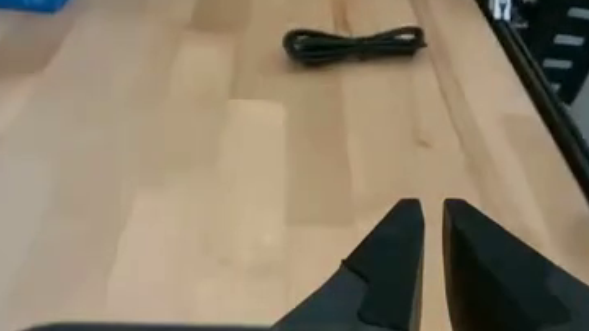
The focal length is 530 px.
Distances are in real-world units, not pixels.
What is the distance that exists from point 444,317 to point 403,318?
0.262 m

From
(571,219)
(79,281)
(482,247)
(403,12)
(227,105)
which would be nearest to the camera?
(482,247)

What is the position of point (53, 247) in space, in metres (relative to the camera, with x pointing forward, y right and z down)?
(0.323, -0.133, 0.045)

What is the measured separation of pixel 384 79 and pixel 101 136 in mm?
242

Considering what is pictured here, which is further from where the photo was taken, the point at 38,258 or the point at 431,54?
the point at 431,54

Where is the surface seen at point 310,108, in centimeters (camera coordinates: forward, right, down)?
(44.1, 1.5, -4.8)

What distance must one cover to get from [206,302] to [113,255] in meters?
0.062

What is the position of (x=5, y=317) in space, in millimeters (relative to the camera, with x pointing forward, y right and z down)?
(291, -141, 75)

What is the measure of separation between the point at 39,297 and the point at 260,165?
153 millimetres

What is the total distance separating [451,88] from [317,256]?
0.792 ft

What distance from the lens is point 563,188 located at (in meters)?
0.395

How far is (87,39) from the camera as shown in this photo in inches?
19.00

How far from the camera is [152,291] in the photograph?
0.307m

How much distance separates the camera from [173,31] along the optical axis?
0.506 m

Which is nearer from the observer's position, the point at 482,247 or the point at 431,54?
the point at 482,247

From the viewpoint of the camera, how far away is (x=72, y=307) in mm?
297

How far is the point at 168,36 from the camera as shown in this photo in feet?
1.644

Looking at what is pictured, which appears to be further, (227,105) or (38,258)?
(227,105)

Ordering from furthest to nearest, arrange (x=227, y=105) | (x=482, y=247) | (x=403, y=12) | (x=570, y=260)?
(x=403, y=12), (x=227, y=105), (x=570, y=260), (x=482, y=247)

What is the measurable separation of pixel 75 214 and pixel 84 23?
0.763 ft

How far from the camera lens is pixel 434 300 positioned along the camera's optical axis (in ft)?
1.020

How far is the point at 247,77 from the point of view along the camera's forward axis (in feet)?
1.522

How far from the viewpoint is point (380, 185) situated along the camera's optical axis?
0.380 metres
